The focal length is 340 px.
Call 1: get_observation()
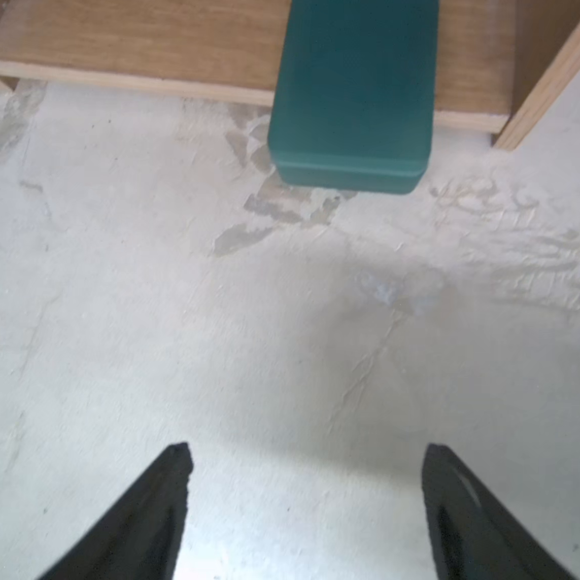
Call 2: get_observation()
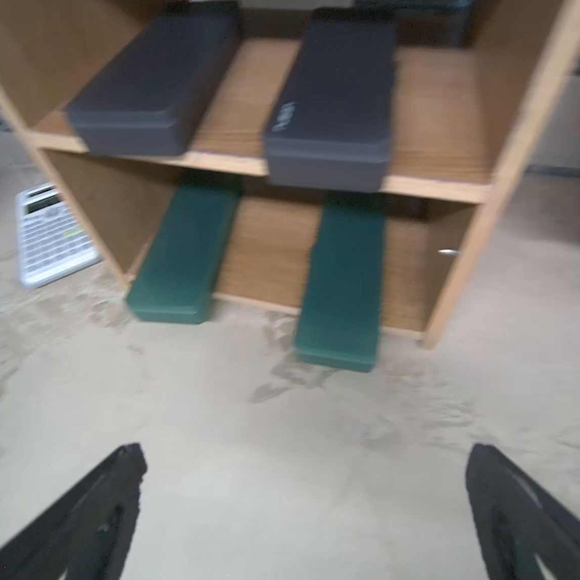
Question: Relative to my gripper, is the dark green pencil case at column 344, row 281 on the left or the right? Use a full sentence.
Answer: In this image, the dark green pencil case at column 344, row 281 sits on the gripper's right.

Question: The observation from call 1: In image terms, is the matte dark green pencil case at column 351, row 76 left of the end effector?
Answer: Nope

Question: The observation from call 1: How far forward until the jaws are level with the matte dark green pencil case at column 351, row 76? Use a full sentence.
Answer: The approach-axis offset between the TCP and the matte dark green pencil case at column 351, row 76 is 0.114 m.

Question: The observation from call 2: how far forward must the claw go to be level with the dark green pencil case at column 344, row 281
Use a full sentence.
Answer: Along the gripper's pointing direction, the dark green pencil case at column 344, row 281 lies ahead of the fingertips by 0.219 m.

